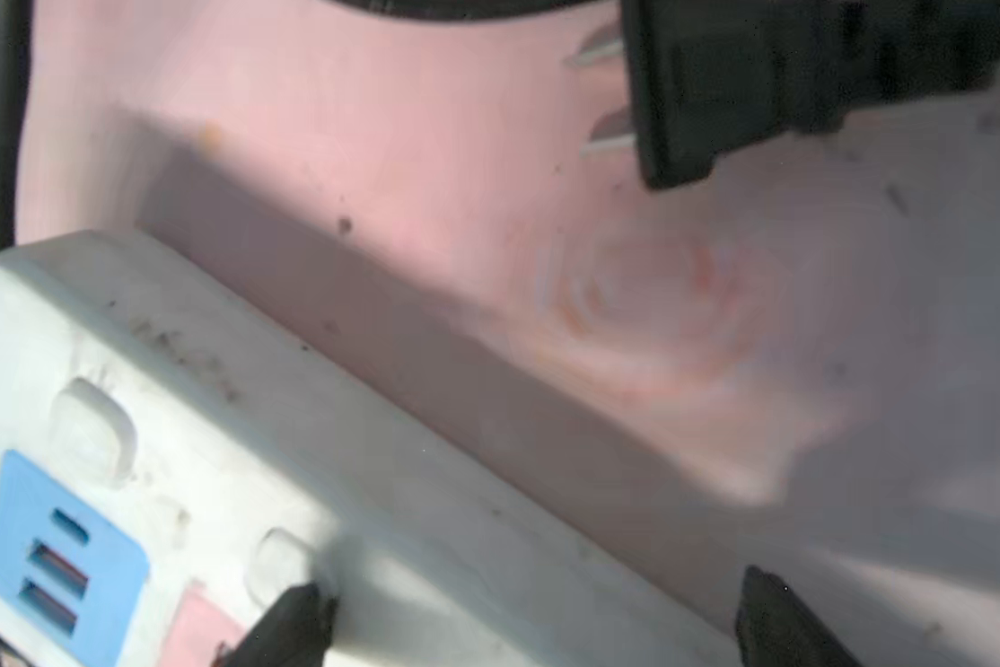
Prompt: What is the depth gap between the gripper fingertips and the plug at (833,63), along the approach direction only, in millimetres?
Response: 13

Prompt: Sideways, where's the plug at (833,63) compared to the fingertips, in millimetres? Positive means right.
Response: 38

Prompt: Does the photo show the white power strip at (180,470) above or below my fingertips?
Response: above

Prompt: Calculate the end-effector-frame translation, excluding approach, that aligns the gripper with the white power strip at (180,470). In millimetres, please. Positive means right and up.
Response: (-53, 17)

